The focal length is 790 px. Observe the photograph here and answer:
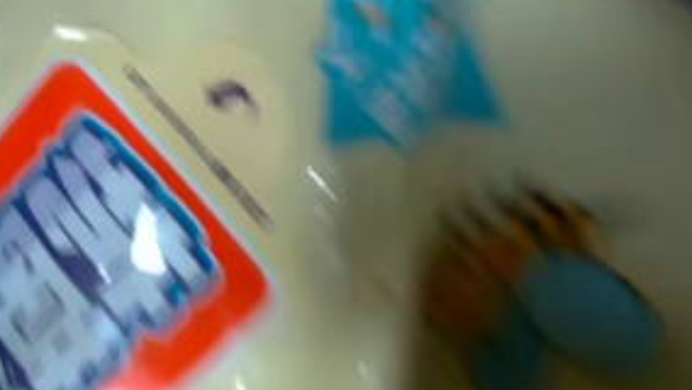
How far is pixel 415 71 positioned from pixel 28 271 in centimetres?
5.6

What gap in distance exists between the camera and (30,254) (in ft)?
0.330

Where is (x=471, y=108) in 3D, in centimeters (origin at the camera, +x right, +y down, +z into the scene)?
(1.4, -1.0, 9.3)

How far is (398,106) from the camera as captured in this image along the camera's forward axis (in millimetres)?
95

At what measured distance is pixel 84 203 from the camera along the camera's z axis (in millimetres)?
99

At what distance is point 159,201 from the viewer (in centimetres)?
9.8

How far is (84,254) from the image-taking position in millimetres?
99

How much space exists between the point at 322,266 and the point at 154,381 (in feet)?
0.084

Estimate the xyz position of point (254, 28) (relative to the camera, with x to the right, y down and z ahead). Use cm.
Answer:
(-1.2, -2.1, 9.8)

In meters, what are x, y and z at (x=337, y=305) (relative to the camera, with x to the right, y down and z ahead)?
(-0.001, 0.013, 0.094)

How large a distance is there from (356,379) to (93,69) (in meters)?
0.052

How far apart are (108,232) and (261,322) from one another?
23mm

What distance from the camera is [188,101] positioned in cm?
9.9

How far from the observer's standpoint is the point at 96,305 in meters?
0.098

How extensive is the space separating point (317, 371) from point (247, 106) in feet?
0.109

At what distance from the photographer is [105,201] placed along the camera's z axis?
0.099m

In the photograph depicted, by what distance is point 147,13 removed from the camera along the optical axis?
0.101m

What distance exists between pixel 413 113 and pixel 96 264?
0.144 ft
